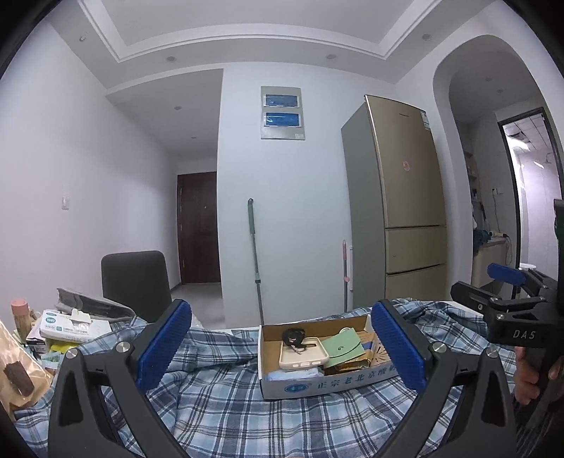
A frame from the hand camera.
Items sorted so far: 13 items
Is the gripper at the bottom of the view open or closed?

The gripper is open.

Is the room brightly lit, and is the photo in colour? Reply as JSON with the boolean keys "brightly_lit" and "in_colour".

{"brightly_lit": true, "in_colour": true}

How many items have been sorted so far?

So far, 13 items have been sorted.

What's the distance to the spot near x=255, y=253 from the camera position?

The camera is 1.45 meters from the spot near x=255, y=253.

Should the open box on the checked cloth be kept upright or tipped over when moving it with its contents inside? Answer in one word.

Upright

